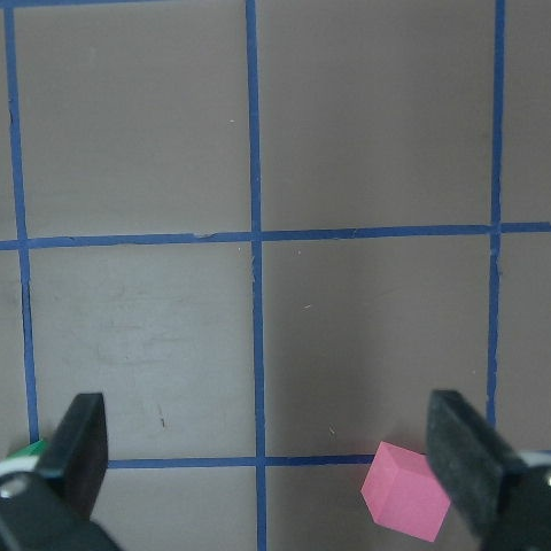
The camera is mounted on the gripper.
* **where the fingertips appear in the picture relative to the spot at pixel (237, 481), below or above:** Above.
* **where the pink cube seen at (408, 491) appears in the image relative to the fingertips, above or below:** Below.
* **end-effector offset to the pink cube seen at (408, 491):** 0.150 m right, 0.232 m down and 0.304 m forward.
